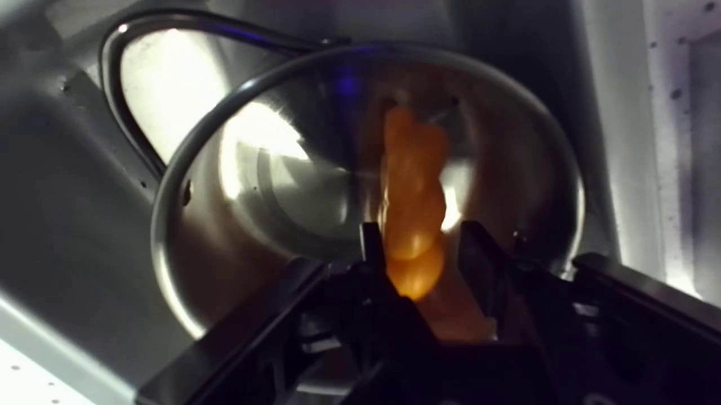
(1) Distance of pixel x=52, y=187 from the lens (cm)? Format: JSON
Solution: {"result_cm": 13.9}
(2) Figure out the depth difference between pixel x=194, y=102 and the closer pixel x=104, y=276
Answer in cm. Format: JSON
Solution: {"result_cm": 2.5}
(3) Pixel x=226, y=327 is how far from the camera (cm)? Format: JSON
Solution: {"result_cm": 9.4}
(4) Does the gap between the lens and pixel x=107, y=26 exceed 30 centimetres? Format: JSON
Solution: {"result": false}
